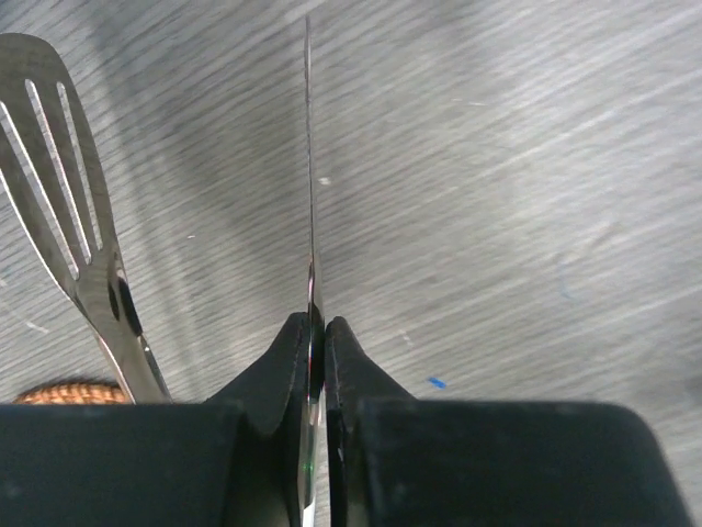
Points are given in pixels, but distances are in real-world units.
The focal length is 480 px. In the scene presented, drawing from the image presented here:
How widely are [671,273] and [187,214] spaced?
0.16 meters

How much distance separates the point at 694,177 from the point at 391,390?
125mm

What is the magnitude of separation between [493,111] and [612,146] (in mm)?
38

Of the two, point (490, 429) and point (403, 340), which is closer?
point (490, 429)

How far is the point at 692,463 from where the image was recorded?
0.19 meters

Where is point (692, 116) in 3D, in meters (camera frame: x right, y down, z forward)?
(0.098, -0.042, 0.141)

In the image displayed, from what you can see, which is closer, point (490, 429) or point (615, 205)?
point (490, 429)

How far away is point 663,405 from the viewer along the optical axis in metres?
0.18

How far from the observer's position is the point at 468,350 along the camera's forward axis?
6.75 inches

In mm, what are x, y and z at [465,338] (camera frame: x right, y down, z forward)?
(40, 27, 170)

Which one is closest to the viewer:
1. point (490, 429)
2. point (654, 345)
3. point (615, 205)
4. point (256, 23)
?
point (490, 429)

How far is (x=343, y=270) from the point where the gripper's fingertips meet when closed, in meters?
0.02

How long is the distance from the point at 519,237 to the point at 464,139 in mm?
37

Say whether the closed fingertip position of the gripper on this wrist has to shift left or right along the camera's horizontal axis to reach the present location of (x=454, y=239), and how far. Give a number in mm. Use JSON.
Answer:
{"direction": "right", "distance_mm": 44}

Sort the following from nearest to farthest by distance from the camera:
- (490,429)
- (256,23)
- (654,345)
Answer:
(490,429) < (256,23) < (654,345)

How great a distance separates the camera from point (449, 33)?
13.2 cm

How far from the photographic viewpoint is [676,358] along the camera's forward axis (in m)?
0.17

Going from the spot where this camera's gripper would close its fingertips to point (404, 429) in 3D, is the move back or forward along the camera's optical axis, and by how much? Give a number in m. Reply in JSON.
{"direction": "back", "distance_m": 0.115}

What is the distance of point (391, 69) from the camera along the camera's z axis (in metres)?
0.14

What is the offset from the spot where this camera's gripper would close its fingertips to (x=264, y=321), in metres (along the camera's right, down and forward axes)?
(-0.019, 0.000, 0.017)

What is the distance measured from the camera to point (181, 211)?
0.493 feet

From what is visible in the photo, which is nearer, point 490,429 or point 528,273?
point 490,429

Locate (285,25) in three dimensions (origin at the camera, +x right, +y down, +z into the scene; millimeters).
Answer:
(-18, -65, 130)

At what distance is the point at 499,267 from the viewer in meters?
0.16

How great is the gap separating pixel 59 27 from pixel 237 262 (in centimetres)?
8.5

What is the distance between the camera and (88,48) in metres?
0.13

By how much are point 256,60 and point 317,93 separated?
0.02m
